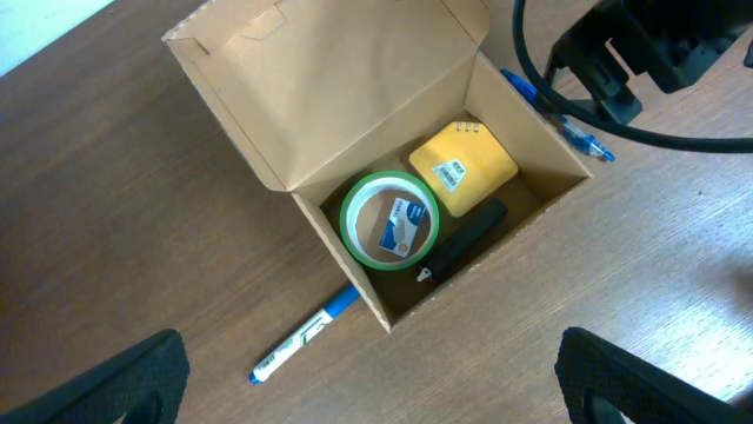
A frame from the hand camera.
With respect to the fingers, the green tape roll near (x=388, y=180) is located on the right.
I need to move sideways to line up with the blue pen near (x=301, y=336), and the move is 7.3 cm left.
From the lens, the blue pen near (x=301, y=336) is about 37.1 cm away.
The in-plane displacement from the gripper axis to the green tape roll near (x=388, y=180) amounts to 1.1 cm right and 5.9 cm down.
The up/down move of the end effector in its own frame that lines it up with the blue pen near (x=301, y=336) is 19.9 cm down.
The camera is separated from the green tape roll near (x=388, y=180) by 35.8 cm.
